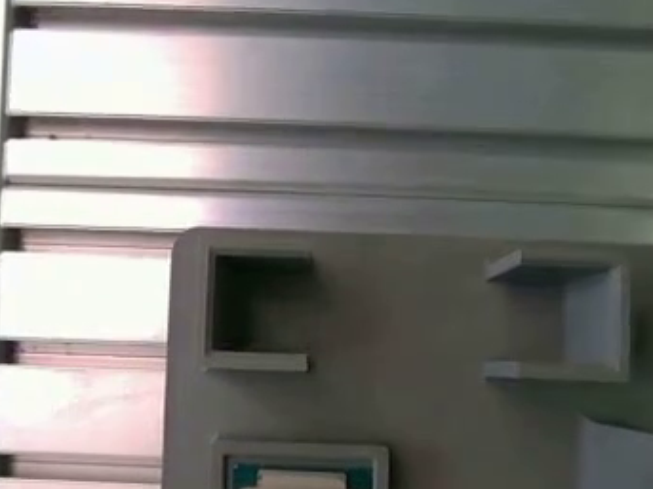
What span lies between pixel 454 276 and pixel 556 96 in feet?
0.25

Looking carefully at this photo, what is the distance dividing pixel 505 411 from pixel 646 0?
15.6cm

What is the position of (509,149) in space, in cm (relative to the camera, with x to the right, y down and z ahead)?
(6.5, -3.3, 27.7)

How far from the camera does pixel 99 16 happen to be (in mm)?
279

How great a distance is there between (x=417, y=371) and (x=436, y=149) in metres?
0.08

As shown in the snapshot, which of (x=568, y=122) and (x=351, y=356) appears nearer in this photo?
(x=351, y=356)

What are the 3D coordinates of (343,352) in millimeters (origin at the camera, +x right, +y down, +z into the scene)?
(6, 37, 256)

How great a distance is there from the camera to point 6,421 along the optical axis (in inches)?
10.03

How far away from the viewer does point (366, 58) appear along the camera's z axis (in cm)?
27.9

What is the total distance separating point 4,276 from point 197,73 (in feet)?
0.33

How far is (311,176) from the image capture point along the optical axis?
0.894 ft

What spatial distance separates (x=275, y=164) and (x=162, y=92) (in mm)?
48

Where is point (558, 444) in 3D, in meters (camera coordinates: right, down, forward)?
(0.079, 0.068, 0.255)

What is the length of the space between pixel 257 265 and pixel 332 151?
0.178 feet

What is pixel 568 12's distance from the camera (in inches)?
11.18

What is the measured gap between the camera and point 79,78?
0.27 metres

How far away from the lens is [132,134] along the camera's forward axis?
0.27 meters

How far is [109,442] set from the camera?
10.06 inches

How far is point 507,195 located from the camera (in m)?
0.28

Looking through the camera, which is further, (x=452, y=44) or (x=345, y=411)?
(x=452, y=44)

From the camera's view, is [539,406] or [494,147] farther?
[494,147]
